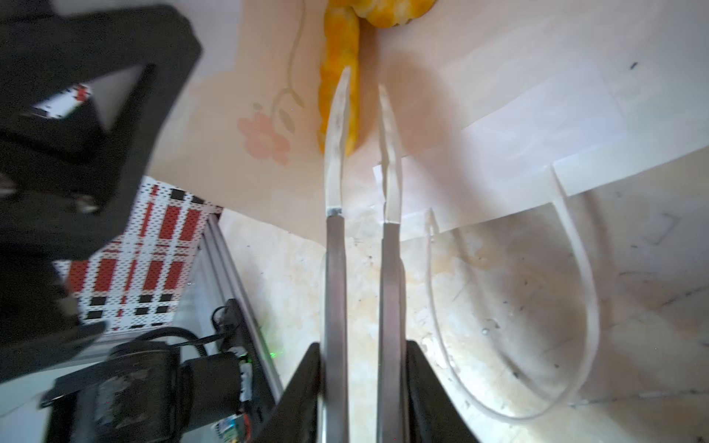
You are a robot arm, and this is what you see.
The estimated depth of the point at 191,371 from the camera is 25 centimeters.
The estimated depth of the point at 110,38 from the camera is 7 centimeters.
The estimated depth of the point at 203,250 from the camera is 49 centimeters.
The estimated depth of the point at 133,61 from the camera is 7 centimeters.
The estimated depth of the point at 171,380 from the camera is 22 centimeters.
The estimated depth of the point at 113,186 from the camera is 9 centimeters.
